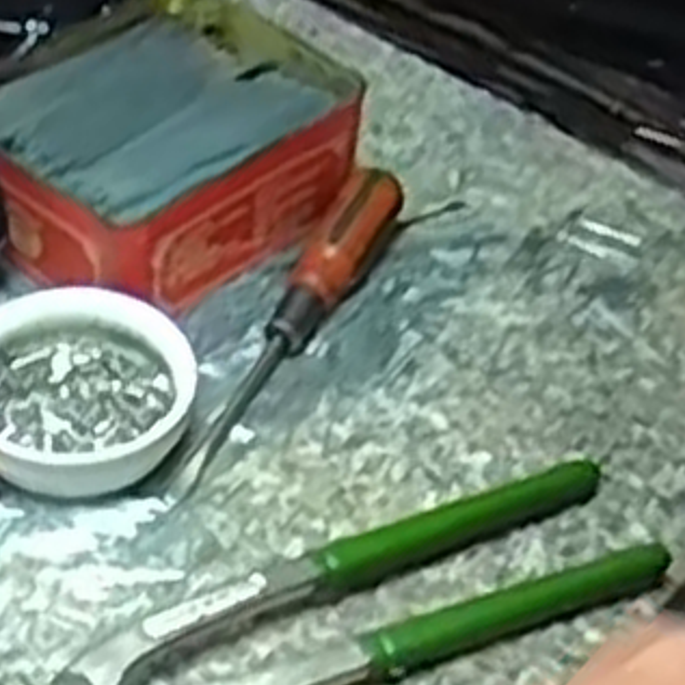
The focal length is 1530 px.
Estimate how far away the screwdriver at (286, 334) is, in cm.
49.4
